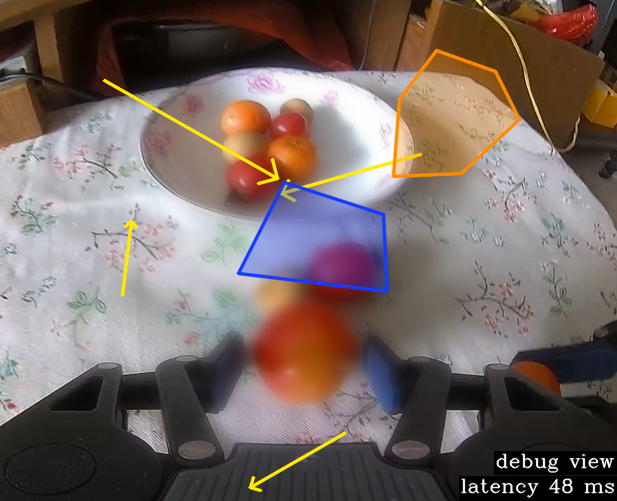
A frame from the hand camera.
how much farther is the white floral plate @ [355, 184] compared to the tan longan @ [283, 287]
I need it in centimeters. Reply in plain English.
The white floral plate @ [355, 184] is farther by 6.9 centimetres.
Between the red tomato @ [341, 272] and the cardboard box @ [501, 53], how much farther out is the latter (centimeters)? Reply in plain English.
It's 20.6 centimetres farther away.
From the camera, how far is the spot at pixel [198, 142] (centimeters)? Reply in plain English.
It's 24.7 centimetres away.
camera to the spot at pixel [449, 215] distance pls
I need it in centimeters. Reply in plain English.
The camera is 24.2 centimetres from the spot at pixel [449, 215].
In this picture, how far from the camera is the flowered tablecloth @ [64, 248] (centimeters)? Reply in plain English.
That's 18.5 centimetres.
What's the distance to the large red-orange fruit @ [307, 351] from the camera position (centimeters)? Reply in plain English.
12.5 centimetres, roughly.
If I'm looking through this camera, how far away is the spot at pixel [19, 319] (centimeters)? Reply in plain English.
Estimated at 15.0 centimetres.
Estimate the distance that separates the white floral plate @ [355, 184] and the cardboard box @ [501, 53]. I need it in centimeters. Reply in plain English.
About 34.8 centimetres.
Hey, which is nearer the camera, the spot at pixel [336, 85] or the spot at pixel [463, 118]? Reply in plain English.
The spot at pixel [336, 85].
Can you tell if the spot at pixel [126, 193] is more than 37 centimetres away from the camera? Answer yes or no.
No
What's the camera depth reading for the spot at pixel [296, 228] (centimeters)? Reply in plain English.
Close to 21.8 centimetres.
